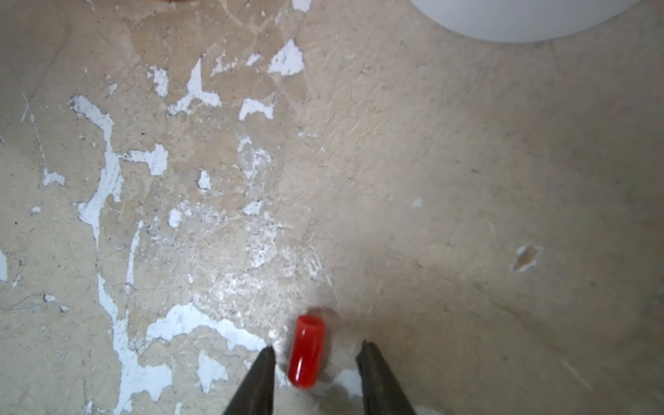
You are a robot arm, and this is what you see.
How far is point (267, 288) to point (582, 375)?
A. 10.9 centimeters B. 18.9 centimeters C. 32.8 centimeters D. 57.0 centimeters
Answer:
A
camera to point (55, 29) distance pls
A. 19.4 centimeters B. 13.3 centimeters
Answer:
B
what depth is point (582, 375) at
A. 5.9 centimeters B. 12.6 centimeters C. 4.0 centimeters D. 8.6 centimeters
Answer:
D
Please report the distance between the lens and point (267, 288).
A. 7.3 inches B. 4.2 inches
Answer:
B
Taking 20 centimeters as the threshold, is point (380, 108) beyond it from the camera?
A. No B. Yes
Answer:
A
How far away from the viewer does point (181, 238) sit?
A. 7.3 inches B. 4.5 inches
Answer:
B
